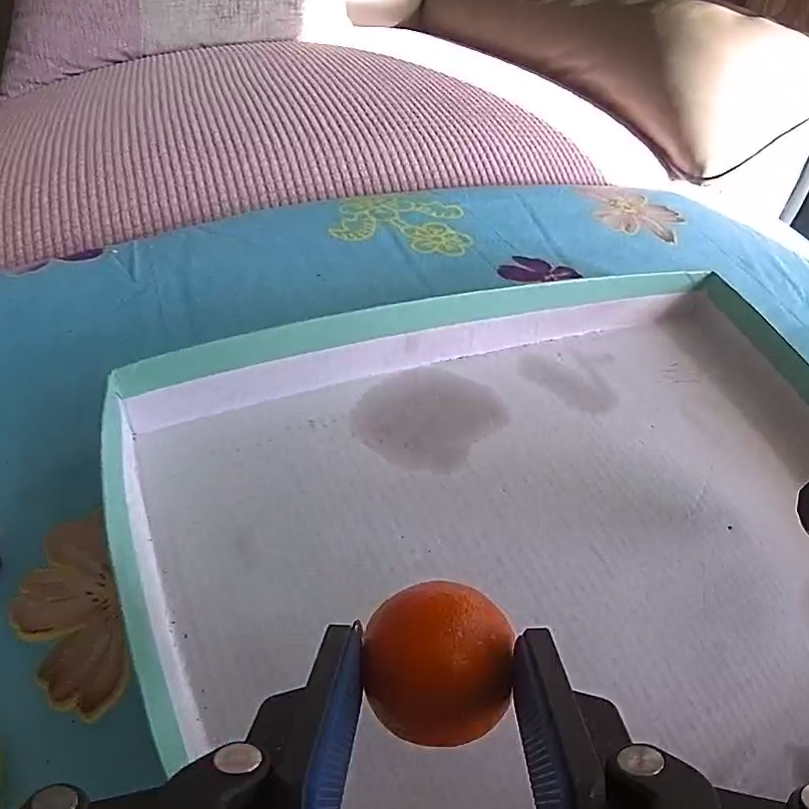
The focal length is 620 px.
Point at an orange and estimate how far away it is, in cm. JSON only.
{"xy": [439, 645], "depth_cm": 10.9}
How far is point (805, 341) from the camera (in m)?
0.319
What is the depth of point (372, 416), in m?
0.228
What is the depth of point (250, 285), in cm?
26.9
